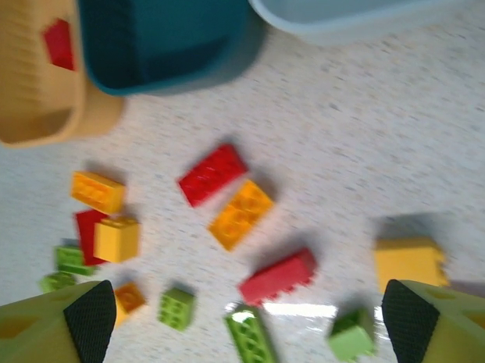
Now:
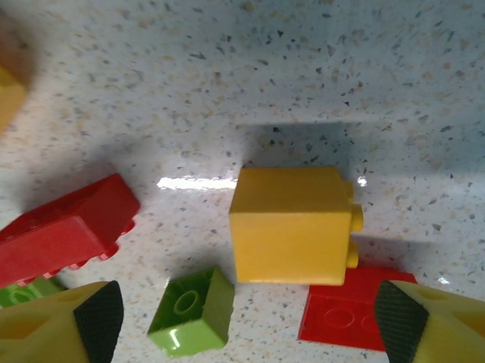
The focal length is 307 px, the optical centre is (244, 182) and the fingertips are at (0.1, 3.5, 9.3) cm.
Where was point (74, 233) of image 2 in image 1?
[295, 268]
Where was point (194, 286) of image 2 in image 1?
[349, 319]
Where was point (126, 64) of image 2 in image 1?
[317, 194]
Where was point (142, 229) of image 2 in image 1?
[318, 280]
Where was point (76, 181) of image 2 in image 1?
[284, 252]
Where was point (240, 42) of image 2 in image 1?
[371, 182]
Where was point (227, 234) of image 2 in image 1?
[368, 282]
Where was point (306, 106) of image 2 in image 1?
[406, 207]
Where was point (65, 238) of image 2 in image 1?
[289, 271]
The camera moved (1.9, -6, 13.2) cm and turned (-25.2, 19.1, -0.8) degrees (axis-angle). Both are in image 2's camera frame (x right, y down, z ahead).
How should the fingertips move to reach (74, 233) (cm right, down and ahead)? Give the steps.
Same point in image 1: (295, 268)
Lens distortion: small
Without the rotation = (295, 268) rotated by (25.2, -19.1, 0.8) degrees = (190, 129)
Disparity in x = 190 - 74 = 116 px
Pixels from centre = 190 - 244 = -54 px
Depth = (focal length × move right - pixels from centre × move ahead) / disparity = (307 × 1.9 - (-54) × 13.2) / 116 = (583.3 - (-712.8)) / 116 = 1296.1 / 116 = 11.2 cm
Right of the camera = (x - centre x) × depth / focal length = (74 - 244) × 11.2 / 307 = -6.2 cm
Down from the camera = (y - centre y) × depth / focal length = (233 - 182) × 11.2 / 307 = 1.9 cm
From the fingertips = (right, down, depth) - fingertips = (-6.2, 1.9, 11.2) - (0.1, 3.5, 9.3) = (-6.3, -1.6, 1.9) cm
Would the fingertips close on that exact spot? no
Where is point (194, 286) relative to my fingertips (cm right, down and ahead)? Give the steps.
Same point in image 1: (349, 319)
Lens distortion: small
Without the rotation = (349, 319) rotated by (25.2, -19.1, 0.8) degrees = (236, 172)
Disparity in y = 172 - 286 = -114 px
Pixels from centre = 172 - 182 = -10 px
Depth = (focal length × move down - pixels from centre × move ahead) / disparity = (307 × (-6) - (-10) × 13.2) / (-114) = (-1842 - (-132)) / (-114) = -1710 / (-114) = 15.0 cm
Right of the camera = (x - centre x) × depth / focal length = (194 - 244) × 15.0 / 307 = -2.4 cm
Down from the camera = (y - centre y) × depth / focal length = (286 - 182) × 15.0 / 307 = 5.1 cm
From the fingertips = (right, down, depth) - fingertips = (-2.4, 5.1, 15.0) - (0.1, 3.5, 9.3) = (-2.5, 1.6, 5.7) cm
Would the fingertips close on that exact spot? no
